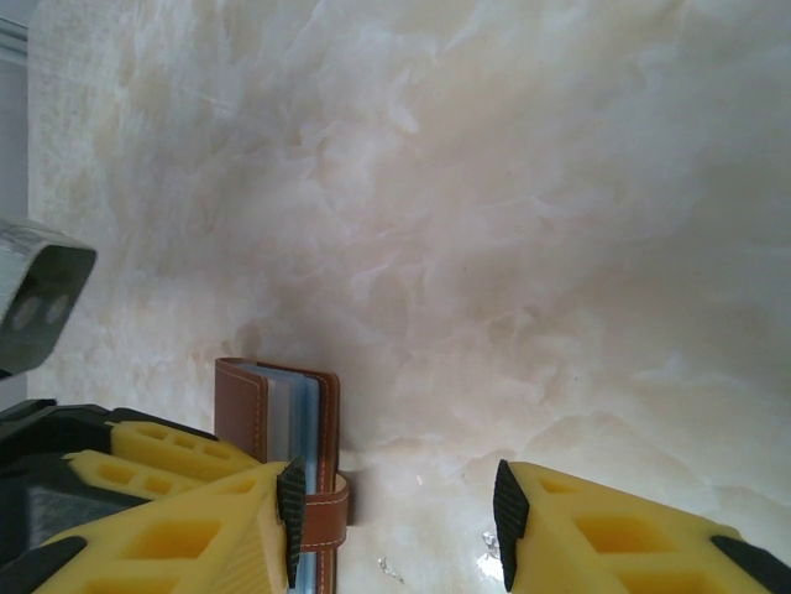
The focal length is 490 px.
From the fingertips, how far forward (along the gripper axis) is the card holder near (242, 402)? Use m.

The card holder is 0.10 meters ahead.

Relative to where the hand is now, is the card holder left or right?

My answer: left.

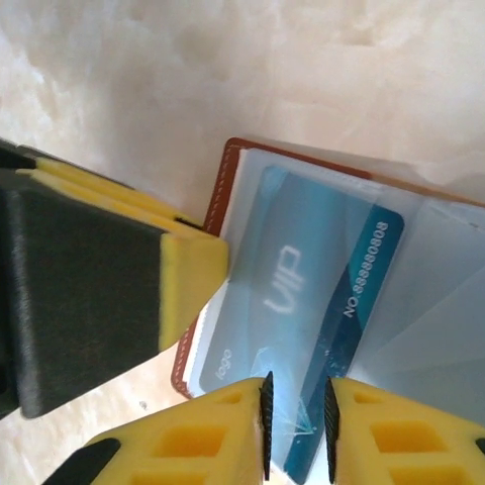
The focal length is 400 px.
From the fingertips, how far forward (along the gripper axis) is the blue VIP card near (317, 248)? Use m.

The blue VIP card is 0.04 meters ahead.

